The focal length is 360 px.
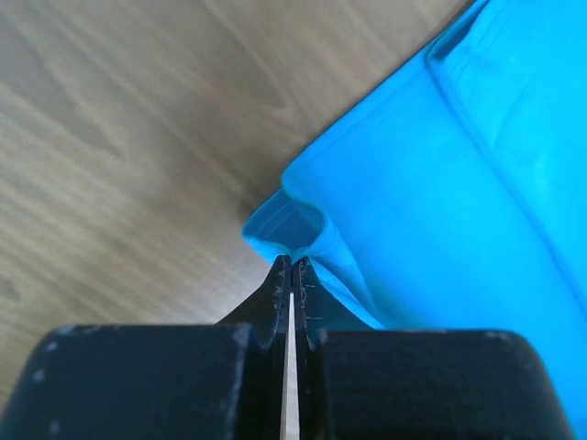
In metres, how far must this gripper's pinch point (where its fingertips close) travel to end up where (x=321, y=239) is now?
0.056

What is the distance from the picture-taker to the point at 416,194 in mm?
220

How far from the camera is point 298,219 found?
20.6 centimetres

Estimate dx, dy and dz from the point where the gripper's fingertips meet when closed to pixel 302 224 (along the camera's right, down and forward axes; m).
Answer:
(0.006, -0.015, 0.057)

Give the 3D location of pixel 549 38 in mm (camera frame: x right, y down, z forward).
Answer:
(157, -110, 217)

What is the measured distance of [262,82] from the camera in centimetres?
19.0

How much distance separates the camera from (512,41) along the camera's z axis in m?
0.212

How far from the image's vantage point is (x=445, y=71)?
207mm

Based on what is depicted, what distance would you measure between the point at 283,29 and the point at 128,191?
11.7cm

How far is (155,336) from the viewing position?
34 millimetres

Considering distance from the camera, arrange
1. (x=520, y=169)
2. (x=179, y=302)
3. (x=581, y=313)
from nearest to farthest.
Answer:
(x=179, y=302) → (x=520, y=169) → (x=581, y=313)

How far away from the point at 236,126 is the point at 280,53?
44mm

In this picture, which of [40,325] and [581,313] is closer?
[40,325]

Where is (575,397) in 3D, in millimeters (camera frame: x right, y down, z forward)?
(230, 146, 286)

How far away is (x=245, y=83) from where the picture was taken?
0.619 feet

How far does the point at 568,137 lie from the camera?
0.232 meters

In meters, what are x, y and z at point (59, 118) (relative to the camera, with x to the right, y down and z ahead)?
(-0.115, -0.049, 0.174)

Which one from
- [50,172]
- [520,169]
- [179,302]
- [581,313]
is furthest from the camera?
[581,313]

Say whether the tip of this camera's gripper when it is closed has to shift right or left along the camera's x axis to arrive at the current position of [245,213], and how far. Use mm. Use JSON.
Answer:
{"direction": "left", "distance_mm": 26}

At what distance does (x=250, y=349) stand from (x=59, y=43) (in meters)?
0.192

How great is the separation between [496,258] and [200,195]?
0.656 feet

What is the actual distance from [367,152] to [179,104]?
10.7 centimetres

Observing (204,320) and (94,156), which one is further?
(204,320)

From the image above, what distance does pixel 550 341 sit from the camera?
268 mm

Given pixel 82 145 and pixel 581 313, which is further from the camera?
pixel 581 313

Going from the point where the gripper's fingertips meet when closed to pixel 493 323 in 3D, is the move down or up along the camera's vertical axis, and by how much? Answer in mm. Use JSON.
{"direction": "down", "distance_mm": 58}

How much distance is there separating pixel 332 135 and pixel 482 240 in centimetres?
12.6
